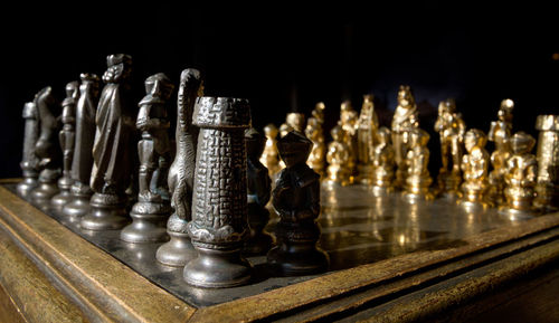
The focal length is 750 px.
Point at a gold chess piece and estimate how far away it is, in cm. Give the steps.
Position in the image: (500, 150)
Edges: (495, 203), (505, 98)
Apparent size = √((505 − 495)² + (203 − 98)²) = 105 px
Physical size ≈ 7.2 cm
Distance = focal length × physical size ÷ apparent size = 750 × 7.2 ÷ 105 = 51.4 cm
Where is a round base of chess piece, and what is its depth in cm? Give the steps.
Position in the image: (217, 267)
Edges: (185, 268), (250, 267)
Apparent size = √((250 − 185)² + (268 − 267)²) = 65 px
Physical size ≈ 2.8 cm
Distance = focal length × physical size ÷ apparent size = 750 × 2.8 ÷ 65 = 32.3 cm
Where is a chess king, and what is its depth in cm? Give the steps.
Position in the image: (112, 148)
Edges: (105, 228), (121, 54)
Apparent size = √((121 − 105)² + (228 − 54)²) = 175 px
Physical size ≈ 9.4 cm
Distance = focal length × physical size ÷ apparent size = 750 × 9.4 ÷ 175 = 40.3 cm
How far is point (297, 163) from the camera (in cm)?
35.4
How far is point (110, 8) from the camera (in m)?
0.672
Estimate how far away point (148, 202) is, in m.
0.382
